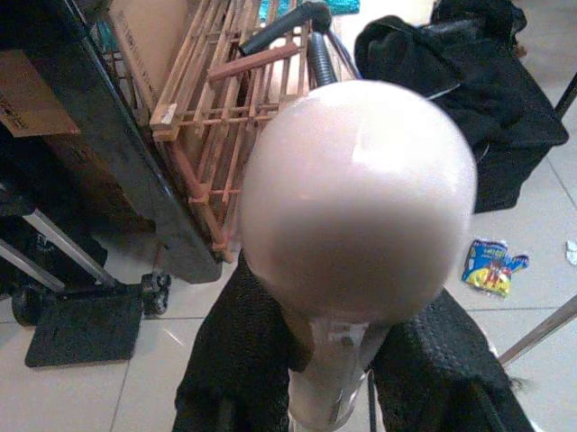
point [307, 52] depth from viewpoint: 756 millimetres.
point [481, 214] depth estimate: 939 millimetres.
point [117, 321] vs point [435, 337] nearer: Point [435, 337].
